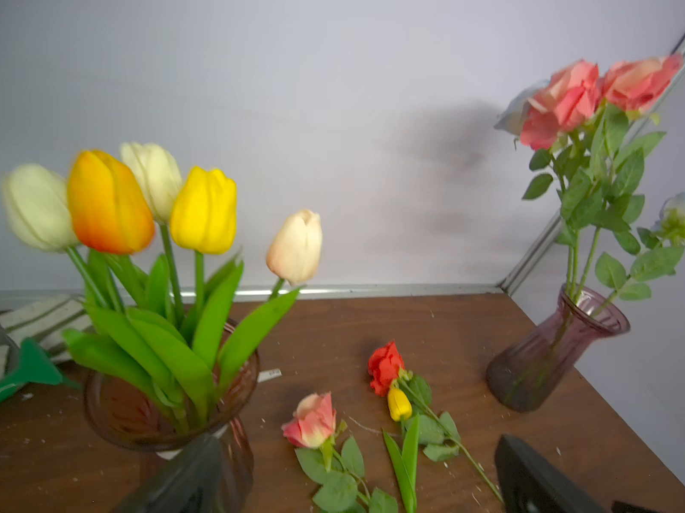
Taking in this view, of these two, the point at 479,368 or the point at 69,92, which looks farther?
the point at 479,368

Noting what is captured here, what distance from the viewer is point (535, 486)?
0.07 meters

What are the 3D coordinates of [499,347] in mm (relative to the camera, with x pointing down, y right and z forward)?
(189, 348, 610)

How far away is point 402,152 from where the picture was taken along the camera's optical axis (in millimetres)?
493

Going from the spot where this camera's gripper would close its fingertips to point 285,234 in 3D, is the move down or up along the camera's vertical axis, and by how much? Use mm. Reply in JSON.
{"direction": "up", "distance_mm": 69}

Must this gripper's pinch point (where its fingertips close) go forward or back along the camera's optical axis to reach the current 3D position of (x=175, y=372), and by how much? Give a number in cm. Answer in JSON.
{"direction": "forward", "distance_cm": 8.3}

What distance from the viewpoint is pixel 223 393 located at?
7.69 inches

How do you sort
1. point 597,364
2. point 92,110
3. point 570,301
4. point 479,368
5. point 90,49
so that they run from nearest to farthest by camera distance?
point 90,49, point 92,110, point 570,301, point 479,368, point 597,364

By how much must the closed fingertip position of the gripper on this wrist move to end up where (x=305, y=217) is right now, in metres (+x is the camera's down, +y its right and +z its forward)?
(-0.078, -0.027, 0.089)

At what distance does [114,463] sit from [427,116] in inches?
23.26

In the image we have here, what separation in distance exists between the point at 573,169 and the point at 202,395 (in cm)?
44.7

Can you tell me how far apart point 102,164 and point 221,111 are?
295 mm

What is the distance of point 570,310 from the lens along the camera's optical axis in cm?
39.7

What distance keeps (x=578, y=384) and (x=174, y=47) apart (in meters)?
0.87

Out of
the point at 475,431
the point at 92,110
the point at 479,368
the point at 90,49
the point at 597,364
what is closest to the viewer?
the point at 90,49

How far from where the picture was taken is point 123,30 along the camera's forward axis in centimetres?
32.7

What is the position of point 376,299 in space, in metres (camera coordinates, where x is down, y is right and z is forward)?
(0.092, 0.078, 0.631)

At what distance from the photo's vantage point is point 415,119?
0.47 metres

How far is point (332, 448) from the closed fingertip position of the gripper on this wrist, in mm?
309

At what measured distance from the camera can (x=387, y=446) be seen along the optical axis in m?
0.39

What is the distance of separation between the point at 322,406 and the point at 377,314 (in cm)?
26.9

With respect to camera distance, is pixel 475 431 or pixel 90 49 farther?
pixel 475 431

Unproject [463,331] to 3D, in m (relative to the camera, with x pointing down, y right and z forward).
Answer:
(0.158, 0.271, 0.622)

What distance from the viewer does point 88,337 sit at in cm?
15.2

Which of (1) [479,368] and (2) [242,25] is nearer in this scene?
(2) [242,25]

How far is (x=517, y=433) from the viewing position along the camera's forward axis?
456 mm

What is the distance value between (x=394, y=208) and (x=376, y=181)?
0.232 feet
